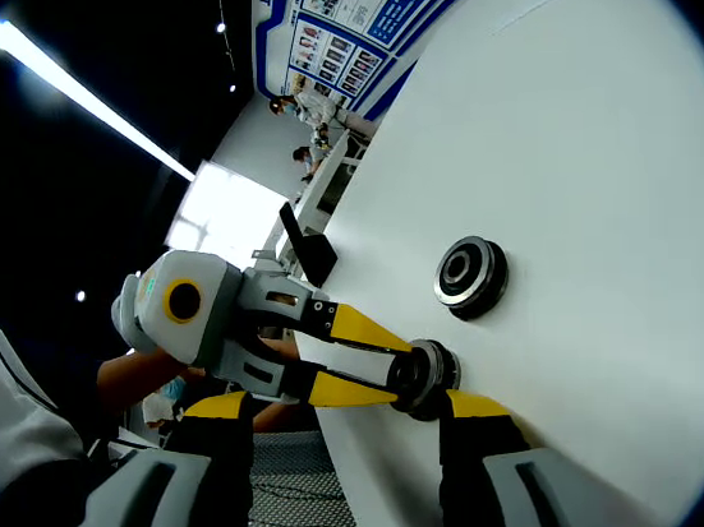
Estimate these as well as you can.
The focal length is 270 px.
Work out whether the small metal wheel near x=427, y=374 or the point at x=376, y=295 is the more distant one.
It would be the point at x=376, y=295.
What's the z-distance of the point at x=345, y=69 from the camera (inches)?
Somewhere near 102.8 in.
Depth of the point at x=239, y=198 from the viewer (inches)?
Looks like 152.0 in.
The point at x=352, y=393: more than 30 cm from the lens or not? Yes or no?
no
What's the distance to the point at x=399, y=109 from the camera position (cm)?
The camera is 56.9 cm from the point at x=399, y=109.
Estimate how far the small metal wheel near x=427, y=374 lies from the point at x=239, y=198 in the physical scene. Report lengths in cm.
Around 428.0 cm.
